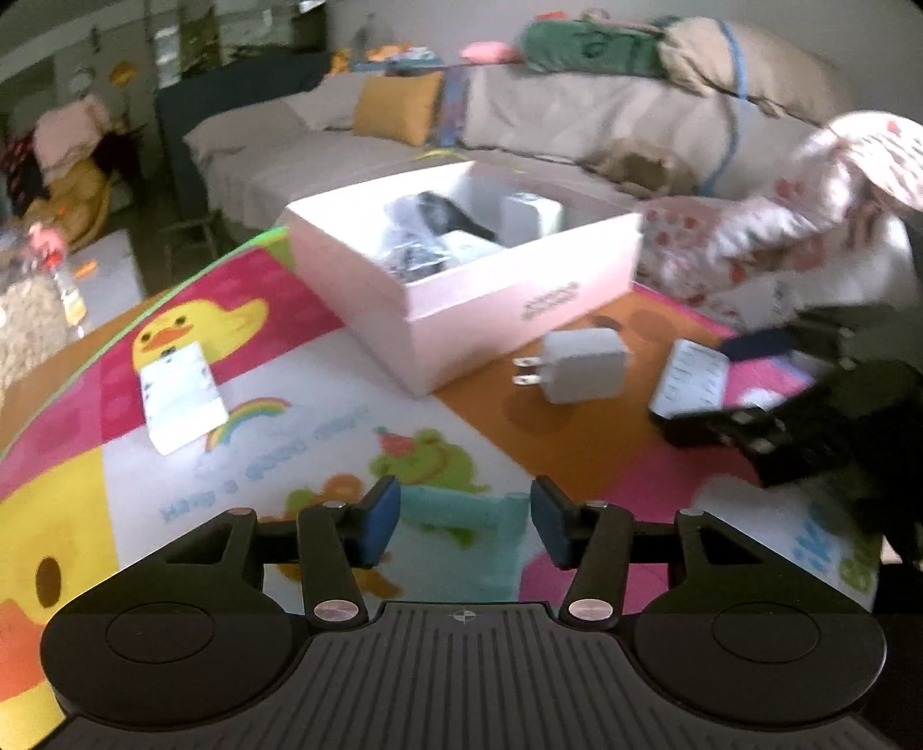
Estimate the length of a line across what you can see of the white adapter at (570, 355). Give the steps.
Real size ~ 3.9 cm
Edges: (568, 330), (574, 403)
Apparent size = sqrt((574 - 568)**2 + (403 - 330)**2) = 73 px
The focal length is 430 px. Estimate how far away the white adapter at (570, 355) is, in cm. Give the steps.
Distance from the camera = focal length * real size / apparent size = 430 * 3.9 / 73 = 23.0 cm
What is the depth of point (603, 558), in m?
0.076
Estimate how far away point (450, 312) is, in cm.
21.5
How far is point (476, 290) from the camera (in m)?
0.220
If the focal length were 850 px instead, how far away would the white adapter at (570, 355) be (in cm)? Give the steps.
Distance from the camera = focal length * real size / apparent size = 850 * 3.9 / 73 = 45.4 cm
